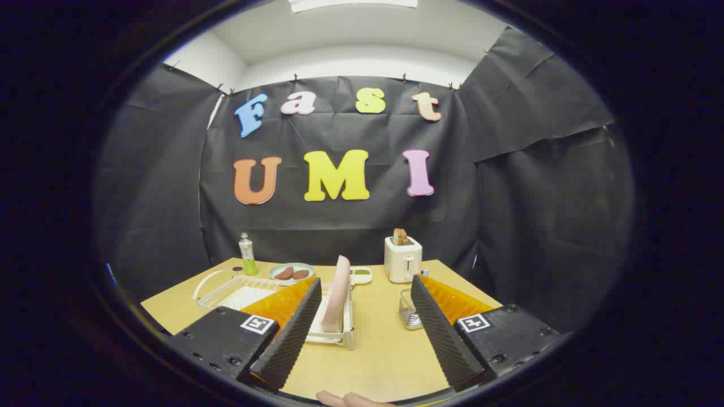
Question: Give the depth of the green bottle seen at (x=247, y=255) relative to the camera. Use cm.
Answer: 64.8

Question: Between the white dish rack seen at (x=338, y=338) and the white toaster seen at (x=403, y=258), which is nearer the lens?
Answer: white dish rack

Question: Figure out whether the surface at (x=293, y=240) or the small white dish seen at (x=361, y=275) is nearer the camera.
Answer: small white dish seen at (x=361, y=275)

